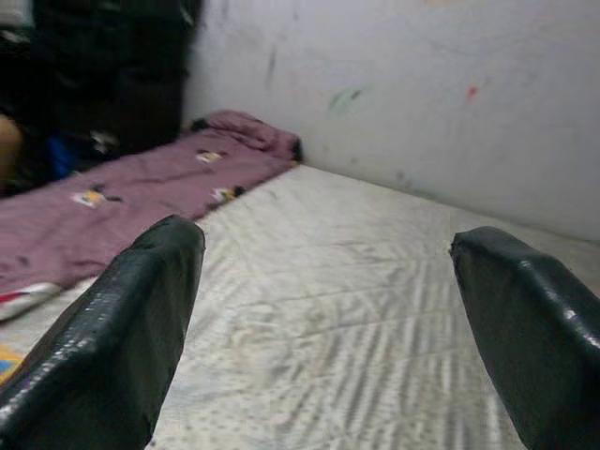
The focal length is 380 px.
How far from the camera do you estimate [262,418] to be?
0.516m

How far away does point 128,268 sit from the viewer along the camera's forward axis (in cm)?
6.8

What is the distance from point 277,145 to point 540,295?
55.11 inches

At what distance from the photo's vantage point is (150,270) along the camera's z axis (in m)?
0.069

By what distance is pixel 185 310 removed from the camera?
8.9 centimetres

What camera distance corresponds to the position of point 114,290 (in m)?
0.063

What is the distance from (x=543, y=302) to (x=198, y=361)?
59.2 centimetres

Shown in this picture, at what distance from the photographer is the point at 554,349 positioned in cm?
6.5

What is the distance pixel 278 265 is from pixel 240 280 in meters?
0.106

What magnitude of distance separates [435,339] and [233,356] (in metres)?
0.375

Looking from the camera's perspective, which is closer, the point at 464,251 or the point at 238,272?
the point at 464,251

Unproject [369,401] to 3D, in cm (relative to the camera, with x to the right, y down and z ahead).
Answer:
(10.2, 27.0, 56.5)

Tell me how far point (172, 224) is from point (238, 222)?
0.932m

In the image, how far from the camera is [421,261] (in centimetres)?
97.3

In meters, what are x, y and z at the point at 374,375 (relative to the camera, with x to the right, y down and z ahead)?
(0.118, 0.251, 0.613)

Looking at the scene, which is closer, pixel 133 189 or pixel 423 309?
pixel 423 309

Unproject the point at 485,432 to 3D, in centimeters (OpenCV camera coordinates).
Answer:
(26.6, 30.8, 55.1)

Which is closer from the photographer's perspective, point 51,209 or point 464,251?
point 464,251

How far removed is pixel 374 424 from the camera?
53.3cm

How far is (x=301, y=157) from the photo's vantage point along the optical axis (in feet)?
5.039

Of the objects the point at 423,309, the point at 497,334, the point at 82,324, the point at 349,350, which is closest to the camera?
the point at 82,324

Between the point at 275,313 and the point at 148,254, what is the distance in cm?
66.1

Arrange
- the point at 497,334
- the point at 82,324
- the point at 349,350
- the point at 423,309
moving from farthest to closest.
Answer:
1. the point at 423,309
2. the point at 349,350
3. the point at 497,334
4. the point at 82,324
